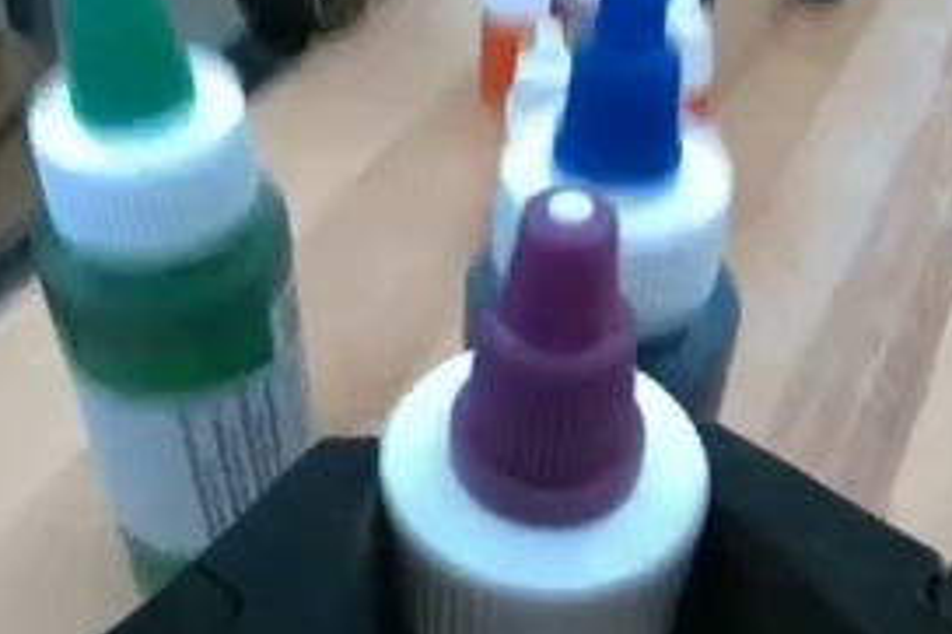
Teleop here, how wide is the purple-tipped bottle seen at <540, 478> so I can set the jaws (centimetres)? Approximately 1.1 centimetres
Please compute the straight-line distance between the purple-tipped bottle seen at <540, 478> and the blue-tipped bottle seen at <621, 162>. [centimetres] Approximately 5.3 centimetres
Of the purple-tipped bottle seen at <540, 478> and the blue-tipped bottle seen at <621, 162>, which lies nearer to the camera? The purple-tipped bottle
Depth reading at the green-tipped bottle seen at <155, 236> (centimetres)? Approximately 14.1 centimetres
